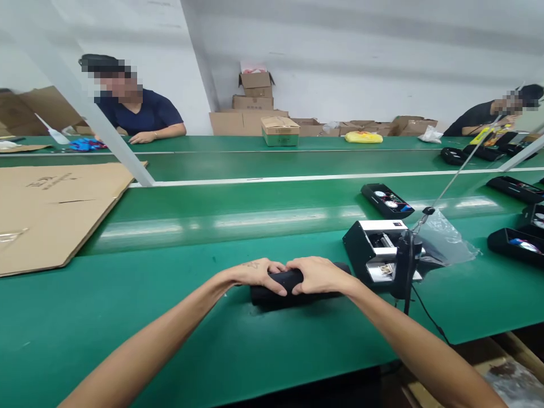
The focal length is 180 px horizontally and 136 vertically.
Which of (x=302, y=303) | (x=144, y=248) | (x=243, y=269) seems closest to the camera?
(x=243, y=269)

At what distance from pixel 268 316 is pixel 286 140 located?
1174mm

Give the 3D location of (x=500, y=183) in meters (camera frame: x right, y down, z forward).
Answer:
(1.188, -0.140, 0.792)

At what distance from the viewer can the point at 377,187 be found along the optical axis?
2.504 feet

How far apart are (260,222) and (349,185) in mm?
478

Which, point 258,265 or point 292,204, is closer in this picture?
point 258,265

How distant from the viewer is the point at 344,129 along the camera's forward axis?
260.7cm

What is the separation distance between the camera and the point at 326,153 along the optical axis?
1.172 meters

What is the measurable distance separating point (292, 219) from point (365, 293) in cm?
38.2

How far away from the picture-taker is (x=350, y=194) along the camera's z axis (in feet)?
2.449

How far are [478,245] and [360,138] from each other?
114.2 cm

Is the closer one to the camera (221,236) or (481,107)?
(221,236)

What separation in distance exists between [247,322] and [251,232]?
0.297 meters

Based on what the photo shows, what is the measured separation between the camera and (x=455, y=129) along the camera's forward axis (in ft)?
5.500

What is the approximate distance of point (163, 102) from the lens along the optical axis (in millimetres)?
1295

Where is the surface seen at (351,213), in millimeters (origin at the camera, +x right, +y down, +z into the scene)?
(313, 52, 664)

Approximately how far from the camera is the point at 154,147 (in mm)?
1285

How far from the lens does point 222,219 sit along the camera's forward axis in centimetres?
66.3

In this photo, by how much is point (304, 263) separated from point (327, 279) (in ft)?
0.186

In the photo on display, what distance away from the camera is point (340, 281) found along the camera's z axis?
30.1 centimetres

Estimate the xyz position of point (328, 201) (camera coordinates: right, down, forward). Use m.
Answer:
(0.236, -0.014, 0.721)

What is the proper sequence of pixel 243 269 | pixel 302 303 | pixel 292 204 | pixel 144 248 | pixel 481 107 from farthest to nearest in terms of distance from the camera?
pixel 481 107 > pixel 292 204 > pixel 144 248 > pixel 302 303 > pixel 243 269
